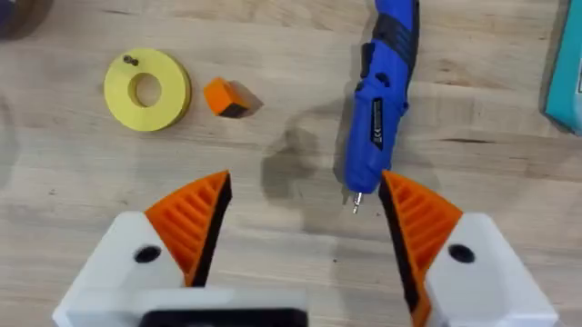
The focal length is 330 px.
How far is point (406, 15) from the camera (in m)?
0.325
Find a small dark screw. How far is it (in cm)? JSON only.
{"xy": [128, 59], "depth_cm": 35.2}
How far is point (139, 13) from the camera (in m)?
0.367
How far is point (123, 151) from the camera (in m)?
0.381
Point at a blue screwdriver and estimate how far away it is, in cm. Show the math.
Location: (388, 54)
Opposite edges: (355, 101), (405, 109)
Span in the image = sqrt((405 - 355)^2 + (109 - 101)^2) = 51 px
True span ≈ 5.1 cm
Distance = focal length * true span / span in the image = 330 * 5.1 / 51 = 33.0 cm
